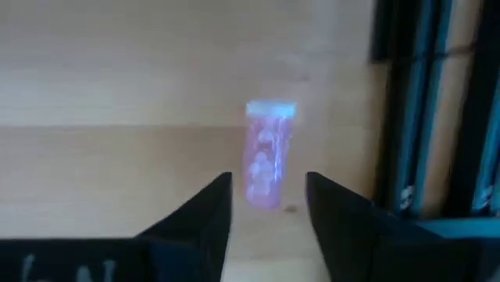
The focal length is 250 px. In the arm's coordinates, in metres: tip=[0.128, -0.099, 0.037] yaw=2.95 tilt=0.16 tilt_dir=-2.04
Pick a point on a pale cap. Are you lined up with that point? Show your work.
Pale cap: at (271, 109)
Spot straight below the gripper: (263, 152)
Offset right in the image: about 0.004 m
Offset up in the image: about 0.026 m
Image right, in the arm's axes = (cos(yaw), sin(yaw)) = (cos(2.95), sin(2.95)) = (-0.982, 0.190)
Image up, in the arm's axes = (-sin(yaw), cos(yaw)) = (-0.190, -0.982)
Move = offset right * image right + offset up * image up = 0.004 * (-0.982, 0.190) + 0.026 * (-0.190, -0.982) = (-0.009, -0.025) m
New position = tip + move = (0.128, -0.099) + (-0.009, -0.025) = (0.119, -0.124) m
Distance to move = sqrt((-0.009)^2 + (-0.025)^2) = 0.027 m
Lined up (within 0.02 m)? 0.027 >= 0.02, so no
